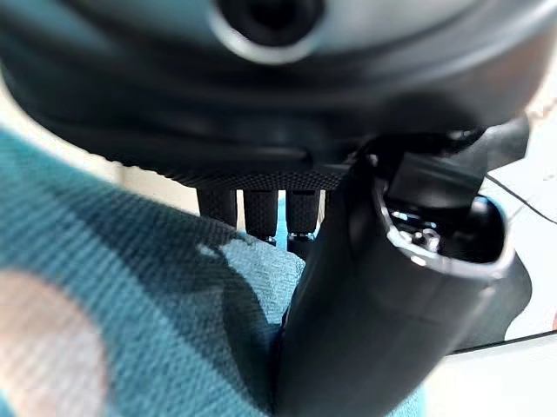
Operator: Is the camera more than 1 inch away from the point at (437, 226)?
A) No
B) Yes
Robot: B
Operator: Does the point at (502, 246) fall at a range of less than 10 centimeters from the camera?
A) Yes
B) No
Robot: A
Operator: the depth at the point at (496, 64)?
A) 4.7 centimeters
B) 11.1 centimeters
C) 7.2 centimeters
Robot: A
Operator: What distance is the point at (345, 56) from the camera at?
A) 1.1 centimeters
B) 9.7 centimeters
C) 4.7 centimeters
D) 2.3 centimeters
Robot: C
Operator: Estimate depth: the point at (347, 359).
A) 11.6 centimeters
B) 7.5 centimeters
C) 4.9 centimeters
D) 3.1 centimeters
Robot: B
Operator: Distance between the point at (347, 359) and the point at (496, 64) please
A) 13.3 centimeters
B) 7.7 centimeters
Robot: B
